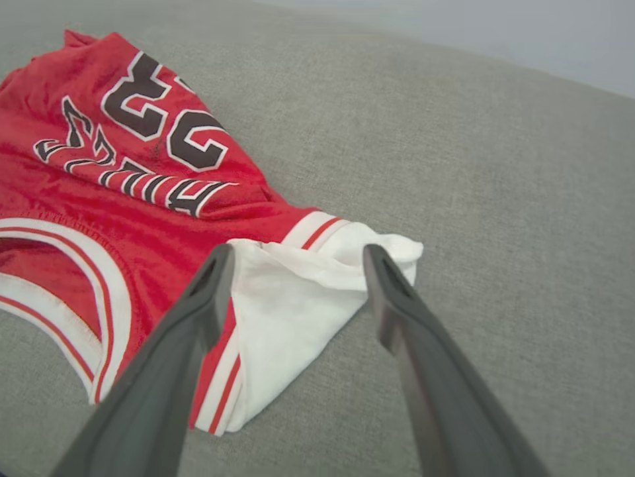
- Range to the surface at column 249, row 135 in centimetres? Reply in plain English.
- 26.3 centimetres from the camera.
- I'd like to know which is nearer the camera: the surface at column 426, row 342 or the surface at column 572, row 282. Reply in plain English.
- Pretty sure it's the surface at column 426, row 342.
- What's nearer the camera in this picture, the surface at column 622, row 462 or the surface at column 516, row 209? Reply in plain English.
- Pretty sure it's the surface at column 622, row 462.
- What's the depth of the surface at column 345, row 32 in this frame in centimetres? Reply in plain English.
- About 36.8 centimetres.
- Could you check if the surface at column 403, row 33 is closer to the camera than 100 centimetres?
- Yes.
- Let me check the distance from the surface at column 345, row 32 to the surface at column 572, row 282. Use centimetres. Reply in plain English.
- Approximately 33.3 centimetres.
